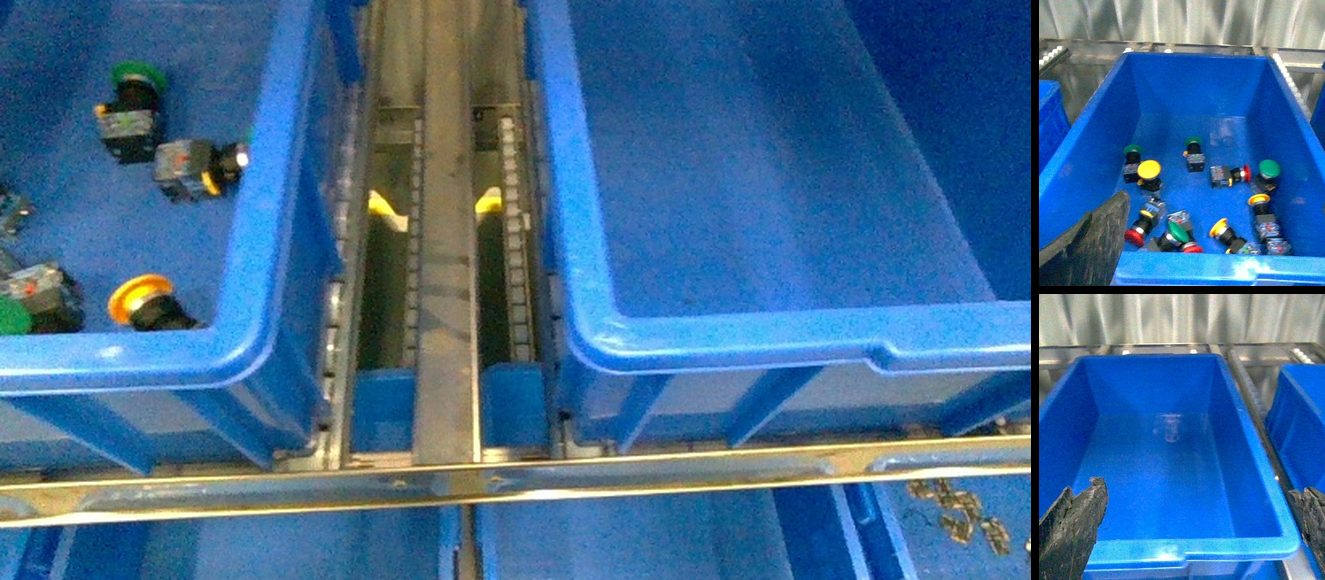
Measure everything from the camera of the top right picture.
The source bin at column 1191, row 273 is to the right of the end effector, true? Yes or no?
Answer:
no
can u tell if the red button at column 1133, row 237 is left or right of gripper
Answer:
left
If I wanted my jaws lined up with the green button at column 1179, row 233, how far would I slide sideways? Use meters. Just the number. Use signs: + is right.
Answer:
-0.042
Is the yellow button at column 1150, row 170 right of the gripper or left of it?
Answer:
left
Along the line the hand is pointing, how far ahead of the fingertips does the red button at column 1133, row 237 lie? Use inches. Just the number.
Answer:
6.3
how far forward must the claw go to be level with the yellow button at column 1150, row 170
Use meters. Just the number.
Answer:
0.273
